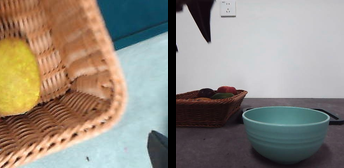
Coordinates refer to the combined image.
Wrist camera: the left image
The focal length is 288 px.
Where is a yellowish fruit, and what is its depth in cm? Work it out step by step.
Location: (9, 77)
Edges: (0, 41), (18, 114)
Size in pixels = sqrt((18 - 0)**2 + (114 - 41)**2) = 75 px
Actual size ~ 6.7 cm
Depth = focal length * actual size / size in pixels = 288 * 6.7 / 75 = 25.7 cm
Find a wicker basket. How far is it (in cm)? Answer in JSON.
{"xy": [88, 55], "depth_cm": 26.8}
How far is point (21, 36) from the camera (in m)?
0.302
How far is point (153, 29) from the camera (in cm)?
33.0
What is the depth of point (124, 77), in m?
0.322
